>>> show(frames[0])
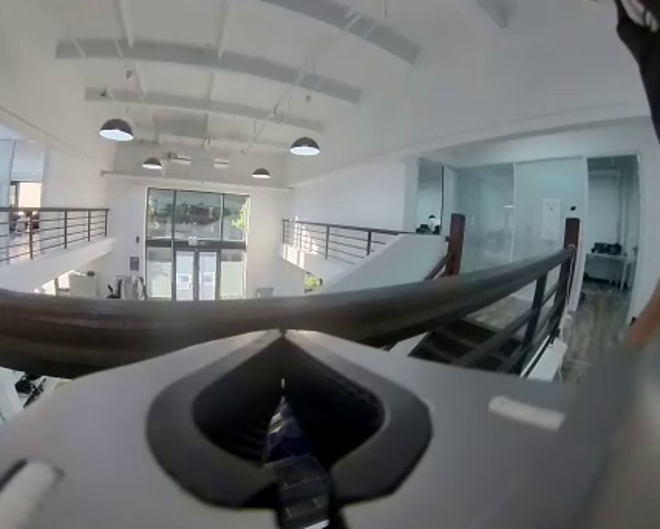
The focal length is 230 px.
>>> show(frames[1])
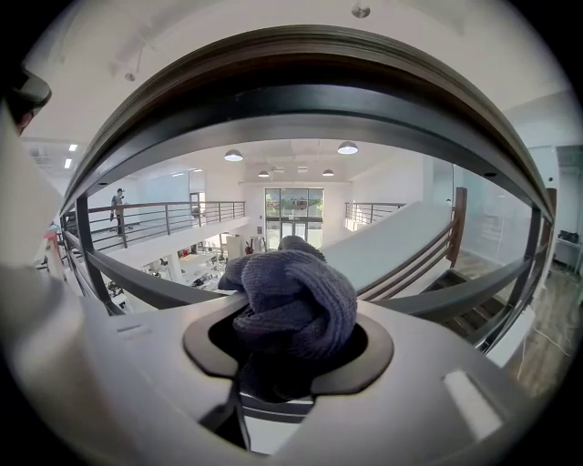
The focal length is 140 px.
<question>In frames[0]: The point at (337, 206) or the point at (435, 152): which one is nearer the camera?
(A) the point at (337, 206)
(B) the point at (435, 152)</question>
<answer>B</answer>
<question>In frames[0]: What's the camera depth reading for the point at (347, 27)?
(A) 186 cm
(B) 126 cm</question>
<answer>B</answer>
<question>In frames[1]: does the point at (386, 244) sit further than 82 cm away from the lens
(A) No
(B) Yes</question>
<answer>B</answer>
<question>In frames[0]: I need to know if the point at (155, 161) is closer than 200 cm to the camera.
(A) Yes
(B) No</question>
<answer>B</answer>
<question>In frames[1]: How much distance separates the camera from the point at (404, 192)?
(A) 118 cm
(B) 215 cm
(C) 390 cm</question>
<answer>B</answer>
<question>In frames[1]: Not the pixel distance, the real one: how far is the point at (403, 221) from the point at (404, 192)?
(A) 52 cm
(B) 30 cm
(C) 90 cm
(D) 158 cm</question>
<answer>D</answer>
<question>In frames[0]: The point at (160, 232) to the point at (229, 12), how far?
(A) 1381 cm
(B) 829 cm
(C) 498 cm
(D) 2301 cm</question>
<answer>C</answer>
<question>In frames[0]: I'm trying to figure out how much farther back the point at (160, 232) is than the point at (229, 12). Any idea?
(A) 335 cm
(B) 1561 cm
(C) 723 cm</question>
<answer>A</answer>
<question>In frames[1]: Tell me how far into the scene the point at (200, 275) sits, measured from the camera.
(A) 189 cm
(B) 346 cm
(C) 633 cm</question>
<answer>B</answer>
